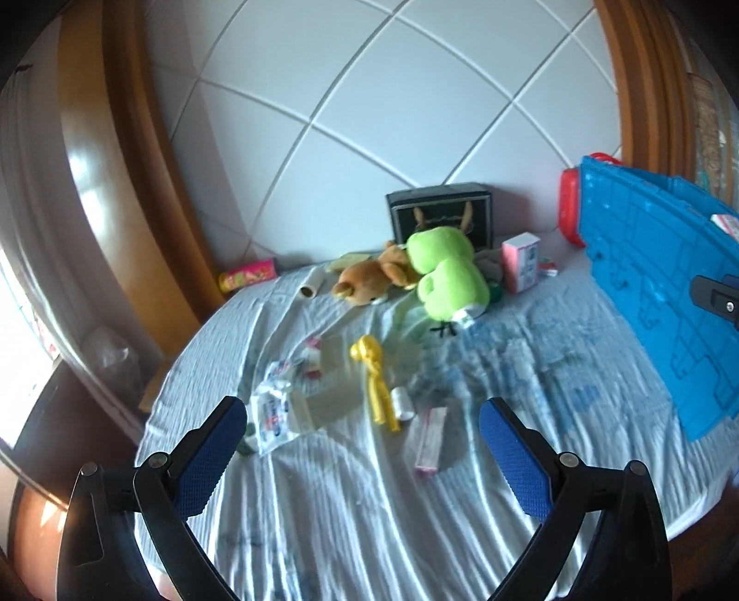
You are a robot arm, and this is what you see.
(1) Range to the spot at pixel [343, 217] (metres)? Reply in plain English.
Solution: Seen from the camera, the spot at pixel [343, 217] lies at a depth of 0.833 metres.
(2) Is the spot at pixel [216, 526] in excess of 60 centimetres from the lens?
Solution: no
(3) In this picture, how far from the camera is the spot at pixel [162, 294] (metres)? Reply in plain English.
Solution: Measured from the camera, the spot at pixel [162, 294] is 0.817 metres away.
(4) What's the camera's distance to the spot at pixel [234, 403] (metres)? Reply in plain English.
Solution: The spot at pixel [234, 403] is at a depth of 0.101 metres.
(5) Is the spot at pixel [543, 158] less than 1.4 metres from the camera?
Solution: yes
